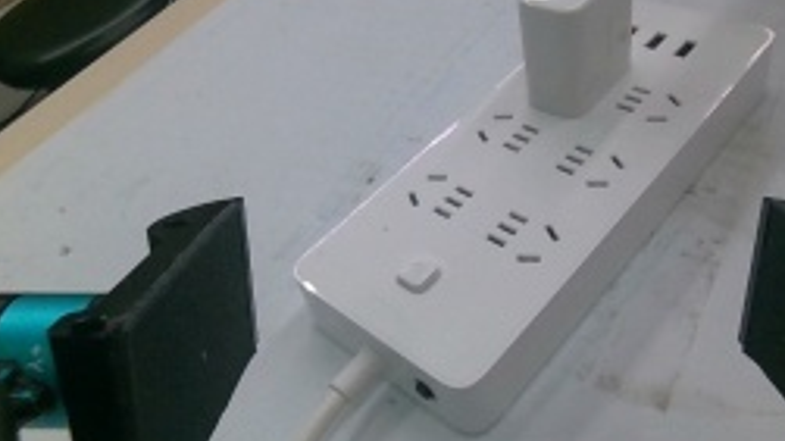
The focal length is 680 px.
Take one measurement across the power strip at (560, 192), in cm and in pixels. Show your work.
Actual size ≈ 8.7 cm
Opposite edges: (469, 117), (633, 253)
Apparent size = sqrt((633 - 469)^2 + (253 - 117)^2) = 213 px
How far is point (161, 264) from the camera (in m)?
0.084
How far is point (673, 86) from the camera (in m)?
0.277
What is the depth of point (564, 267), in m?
0.225
